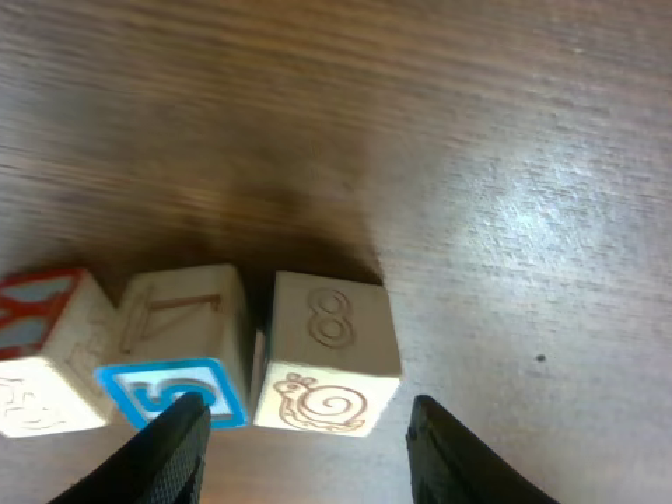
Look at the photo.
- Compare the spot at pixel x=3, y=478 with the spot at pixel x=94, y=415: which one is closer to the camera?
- The spot at pixel x=94, y=415.
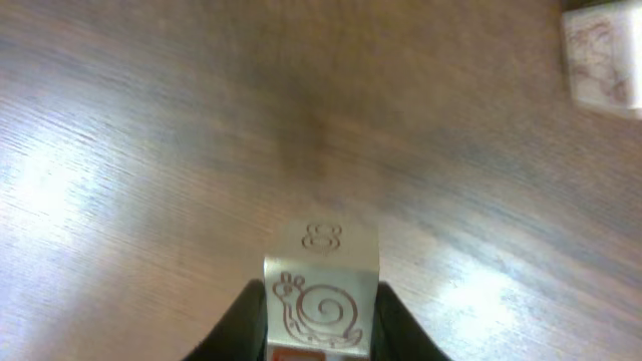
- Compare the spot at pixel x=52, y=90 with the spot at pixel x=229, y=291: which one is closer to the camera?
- The spot at pixel x=52, y=90.
